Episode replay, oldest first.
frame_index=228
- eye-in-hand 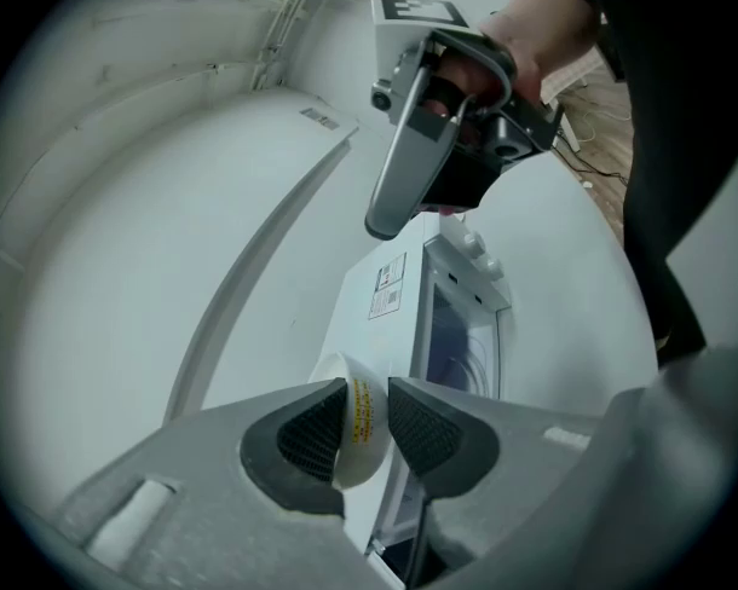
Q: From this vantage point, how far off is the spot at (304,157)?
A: around 151.2cm
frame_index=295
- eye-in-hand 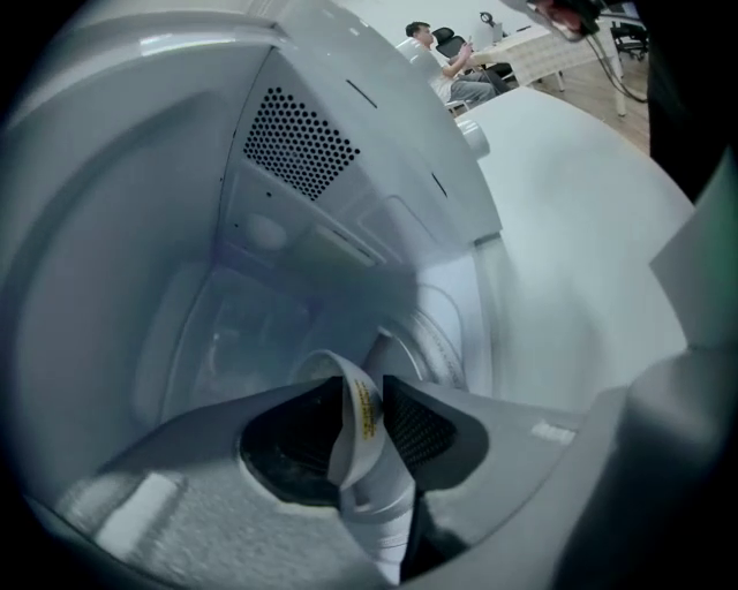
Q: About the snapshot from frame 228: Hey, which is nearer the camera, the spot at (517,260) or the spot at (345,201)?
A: the spot at (517,260)
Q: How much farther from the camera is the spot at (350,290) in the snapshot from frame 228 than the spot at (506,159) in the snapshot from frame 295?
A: 19.9cm
